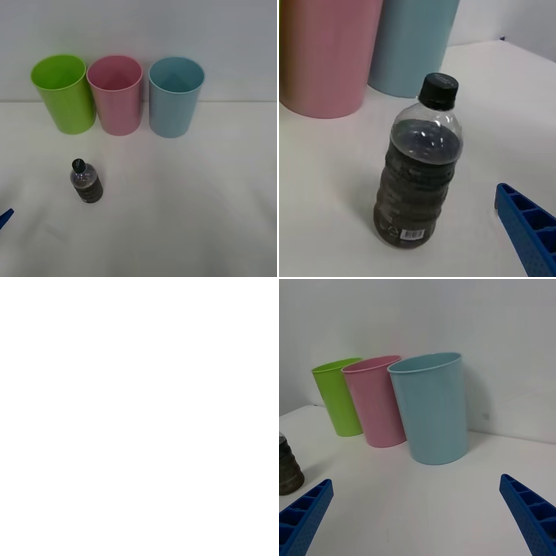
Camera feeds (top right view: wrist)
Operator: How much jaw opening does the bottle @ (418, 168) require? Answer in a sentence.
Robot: It measures about 6.5 cm.
